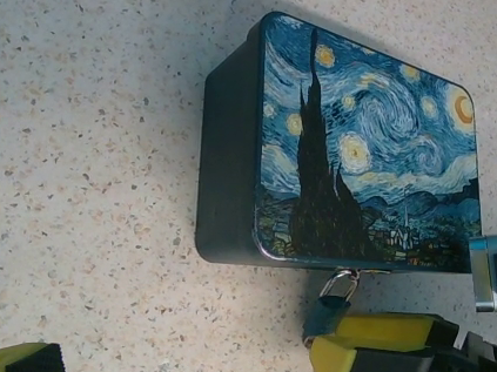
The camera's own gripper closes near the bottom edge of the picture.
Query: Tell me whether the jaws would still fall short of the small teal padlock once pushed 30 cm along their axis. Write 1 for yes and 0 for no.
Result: 0
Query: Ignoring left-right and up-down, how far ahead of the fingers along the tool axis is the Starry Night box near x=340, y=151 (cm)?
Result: 16.2 cm
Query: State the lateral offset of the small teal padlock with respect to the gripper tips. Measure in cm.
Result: 2.6 cm right
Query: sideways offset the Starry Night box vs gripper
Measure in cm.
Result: 2.7 cm right
